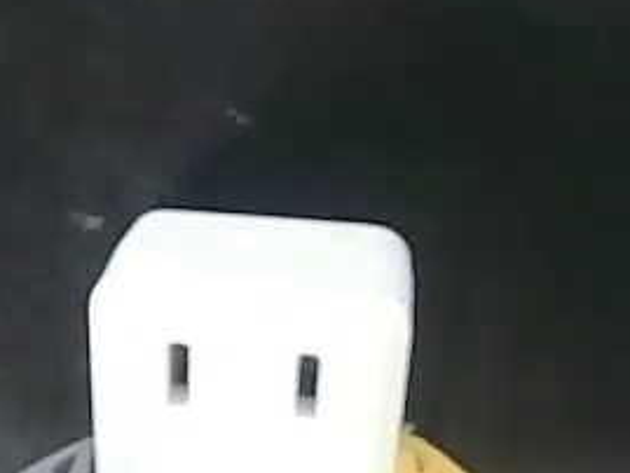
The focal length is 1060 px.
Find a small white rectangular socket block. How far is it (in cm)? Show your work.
Location: (247, 336)
Endpoints: (94, 447), (393, 467)
Span in pixels = √((393 - 94)² + (467 - 447)²) = 300 px
Real span ≈ 3.1 cm
Distance from the camera = focal length × real span / span in pixels = 1060 × 3.1 / 300 = 11.0 cm
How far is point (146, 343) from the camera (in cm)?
10.5
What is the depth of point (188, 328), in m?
0.104
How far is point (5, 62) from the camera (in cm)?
12.5
